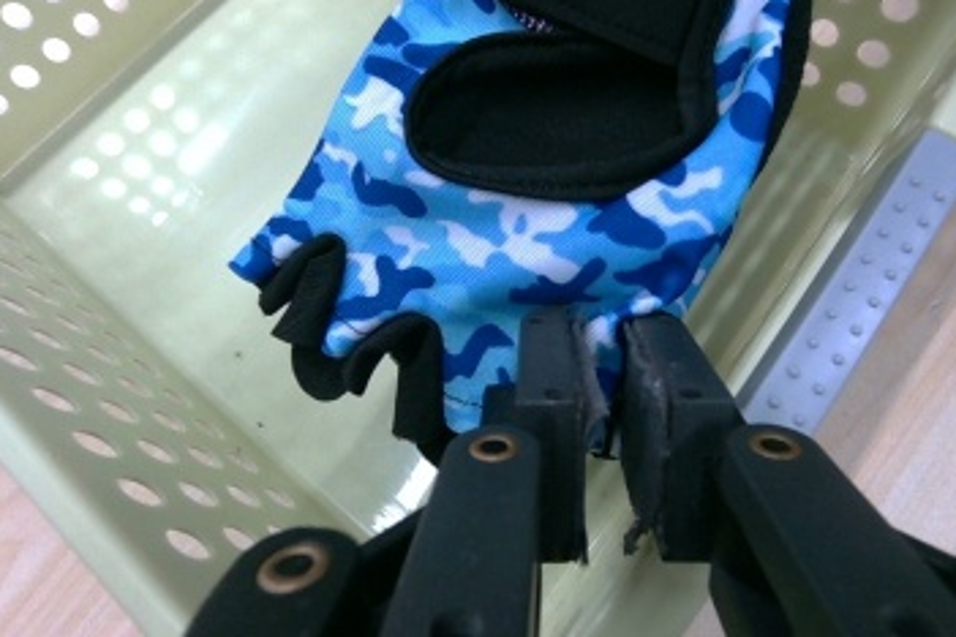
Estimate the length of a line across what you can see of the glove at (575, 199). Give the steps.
Real size ≈ 6.6 cm
Edge pixels: (357, 64), (701, 278)
Size in pixels = √((701 − 357)² + (278 − 64)²) = 405 px
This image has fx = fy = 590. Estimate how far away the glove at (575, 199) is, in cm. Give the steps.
Depth = focal length × real size / size in pixels = 590 × 6.6 / 405 = 9.6 cm
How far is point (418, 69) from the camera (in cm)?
9.7
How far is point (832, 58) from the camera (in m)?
0.176
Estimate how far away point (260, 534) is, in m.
0.127
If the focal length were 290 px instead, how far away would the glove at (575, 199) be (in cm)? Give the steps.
Depth = focal length × real size / size in pixels = 290 × 6.6 / 405 = 4.7 cm
